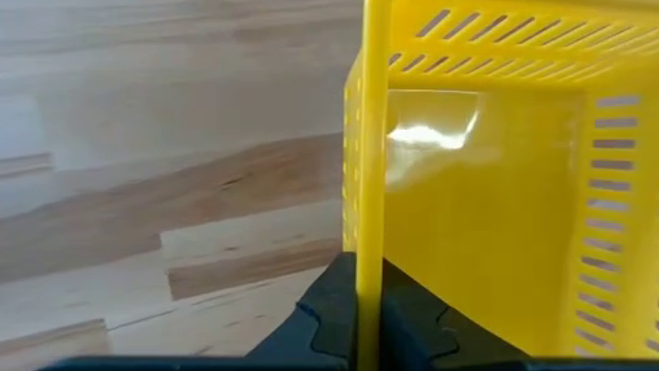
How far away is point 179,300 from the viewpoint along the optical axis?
0.265 meters

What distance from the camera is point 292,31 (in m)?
0.275

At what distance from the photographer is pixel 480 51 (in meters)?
0.155

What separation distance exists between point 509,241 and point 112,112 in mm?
232

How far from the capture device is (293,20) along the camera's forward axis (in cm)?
27.5

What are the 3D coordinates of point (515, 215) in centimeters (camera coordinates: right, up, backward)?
(9.3, -1.5, -20.8)

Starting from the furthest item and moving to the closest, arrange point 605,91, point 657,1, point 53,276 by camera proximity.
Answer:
point 53,276 > point 605,91 > point 657,1

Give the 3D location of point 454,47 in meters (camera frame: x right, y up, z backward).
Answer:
(0.044, 0.048, -0.149)

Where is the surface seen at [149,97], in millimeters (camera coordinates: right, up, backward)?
(-108, 52, -252)

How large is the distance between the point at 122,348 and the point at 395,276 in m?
0.236

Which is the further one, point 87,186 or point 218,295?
point 218,295

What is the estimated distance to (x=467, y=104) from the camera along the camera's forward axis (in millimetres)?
198

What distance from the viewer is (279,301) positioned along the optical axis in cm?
28.5

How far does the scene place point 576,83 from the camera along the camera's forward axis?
0.199 meters

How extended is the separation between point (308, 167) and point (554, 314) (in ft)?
0.554

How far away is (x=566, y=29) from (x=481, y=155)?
8.1cm

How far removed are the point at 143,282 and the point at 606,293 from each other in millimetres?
257

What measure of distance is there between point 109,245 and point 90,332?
55mm

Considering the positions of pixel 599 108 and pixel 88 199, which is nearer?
pixel 599 108

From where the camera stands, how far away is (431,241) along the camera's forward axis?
201 millimetres

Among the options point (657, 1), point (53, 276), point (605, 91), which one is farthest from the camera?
point (53, 276)

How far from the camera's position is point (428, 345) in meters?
0.061
